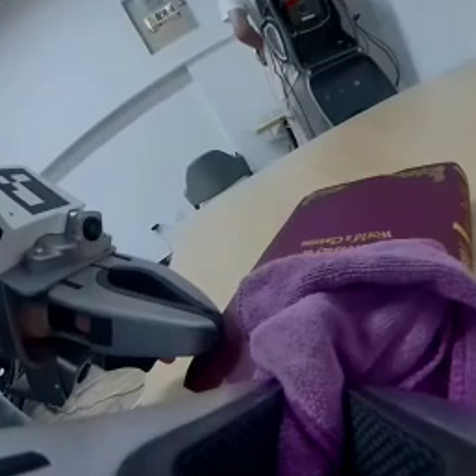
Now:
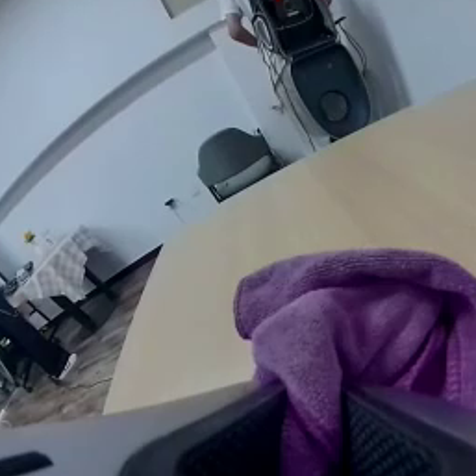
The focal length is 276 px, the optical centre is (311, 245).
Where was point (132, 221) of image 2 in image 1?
[122, 246]
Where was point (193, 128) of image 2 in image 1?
[178, 152]
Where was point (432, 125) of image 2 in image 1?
[376, 118]
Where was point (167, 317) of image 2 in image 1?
[202, 250]
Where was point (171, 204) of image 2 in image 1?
[157, 229]
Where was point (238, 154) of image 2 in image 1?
[220, 174]
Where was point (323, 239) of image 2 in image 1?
[307, 185]
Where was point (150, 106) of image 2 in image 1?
[136, 135]
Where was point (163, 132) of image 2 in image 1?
[149, 159]
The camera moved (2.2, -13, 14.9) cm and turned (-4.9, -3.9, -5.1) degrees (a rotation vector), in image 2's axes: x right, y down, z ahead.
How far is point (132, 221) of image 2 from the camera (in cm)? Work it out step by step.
Match in image 1: (122, 246)
Lens distortion: too large to triangulate
Estimated depth ≈ 237.5 cm
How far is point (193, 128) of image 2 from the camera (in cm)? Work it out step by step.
Match in image 1: (178, 152)
Lens distortion: too large to triangulate
Estimated depth ≈ 211.8 cm
